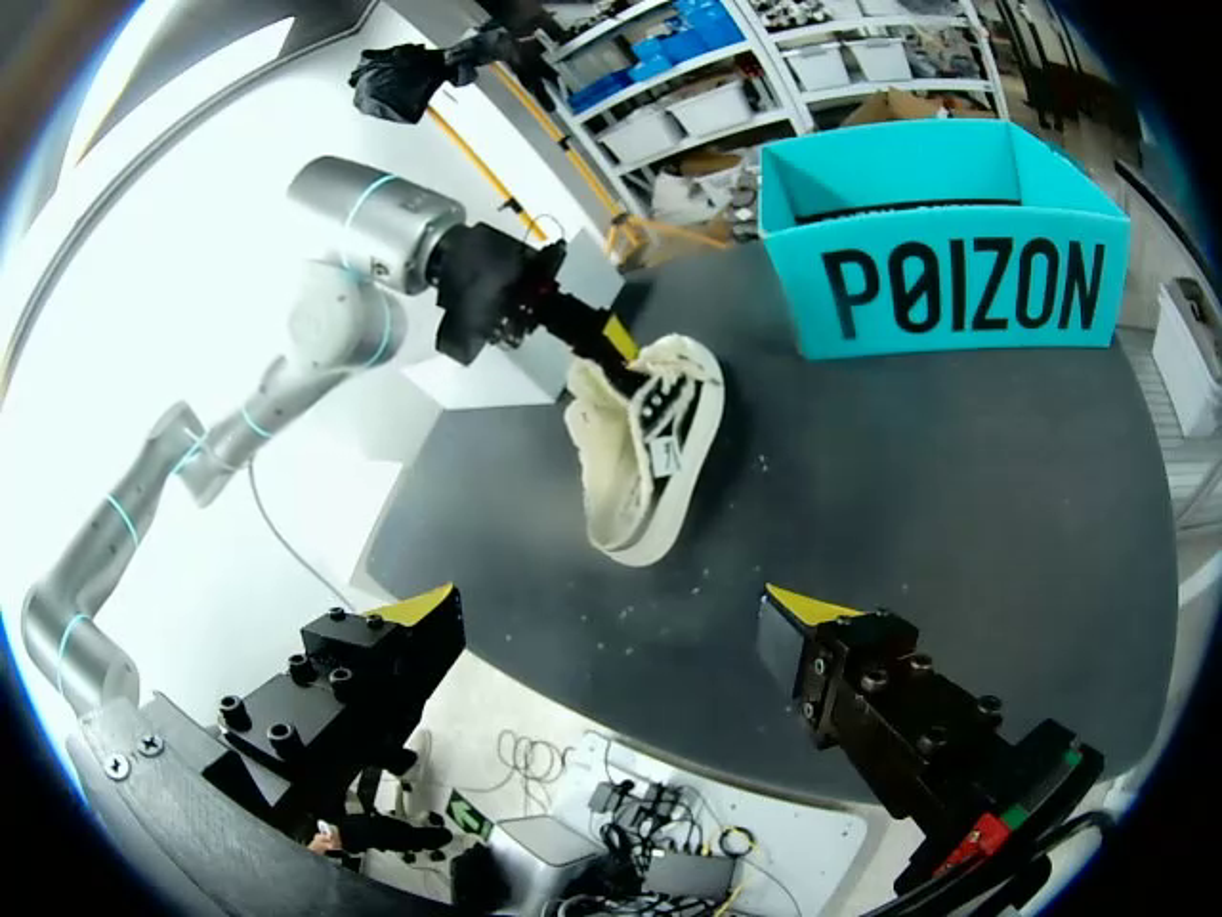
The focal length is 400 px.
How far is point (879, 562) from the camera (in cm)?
24.7
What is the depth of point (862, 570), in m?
0.25
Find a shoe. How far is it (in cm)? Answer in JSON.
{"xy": [640, 449], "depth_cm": 34.0}
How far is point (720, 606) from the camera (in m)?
0.30
